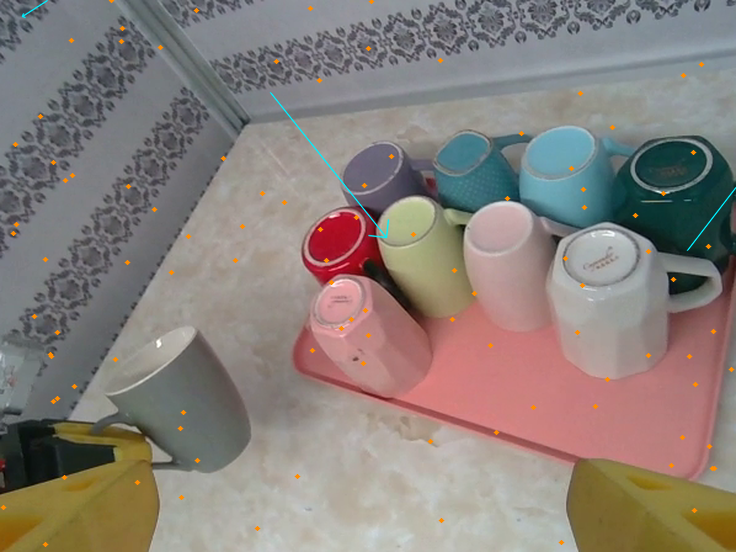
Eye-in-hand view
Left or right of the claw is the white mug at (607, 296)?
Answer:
right
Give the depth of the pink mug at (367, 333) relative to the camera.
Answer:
38.7cm
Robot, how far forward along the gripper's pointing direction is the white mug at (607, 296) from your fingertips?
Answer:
20.4cm
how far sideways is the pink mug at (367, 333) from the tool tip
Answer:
0.7cm to the right
